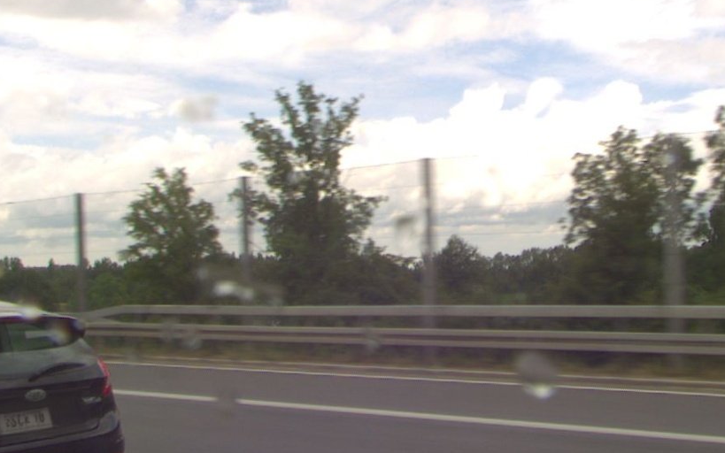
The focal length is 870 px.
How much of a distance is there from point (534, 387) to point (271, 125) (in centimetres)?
2964

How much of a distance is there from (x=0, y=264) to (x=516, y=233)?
1654cm

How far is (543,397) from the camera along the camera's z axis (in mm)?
11810

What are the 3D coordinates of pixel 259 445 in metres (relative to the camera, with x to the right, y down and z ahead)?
(-0.99, 2.05, 8.38)

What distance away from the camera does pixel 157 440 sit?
428cm

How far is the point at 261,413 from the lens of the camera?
1069 centimetres

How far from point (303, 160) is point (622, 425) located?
36362 mm

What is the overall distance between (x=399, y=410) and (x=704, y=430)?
3640 mm

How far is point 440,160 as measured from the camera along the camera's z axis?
1775cm

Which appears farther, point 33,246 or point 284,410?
point 33,246

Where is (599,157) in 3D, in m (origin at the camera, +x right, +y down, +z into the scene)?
(13.19, -3.70, 47.99)

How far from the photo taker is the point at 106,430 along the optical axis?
412 cm

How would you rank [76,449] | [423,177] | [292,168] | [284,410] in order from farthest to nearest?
[292,168], [423,177], [284,410], [76,449]

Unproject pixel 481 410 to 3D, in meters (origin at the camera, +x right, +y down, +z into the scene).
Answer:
(1.48, 2.20, 10.64)

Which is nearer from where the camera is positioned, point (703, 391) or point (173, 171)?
point (703, 391)

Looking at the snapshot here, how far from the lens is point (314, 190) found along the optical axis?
41001 mm

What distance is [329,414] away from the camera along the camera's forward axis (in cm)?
1054

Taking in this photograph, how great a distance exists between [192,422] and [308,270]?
38.3 meters

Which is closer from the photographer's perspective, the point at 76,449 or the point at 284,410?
the point at 76,449

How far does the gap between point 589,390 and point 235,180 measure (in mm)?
10978

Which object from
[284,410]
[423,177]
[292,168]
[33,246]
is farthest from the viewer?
[292,168]

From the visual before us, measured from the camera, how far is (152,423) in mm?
4242

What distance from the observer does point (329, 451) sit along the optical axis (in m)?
8.09
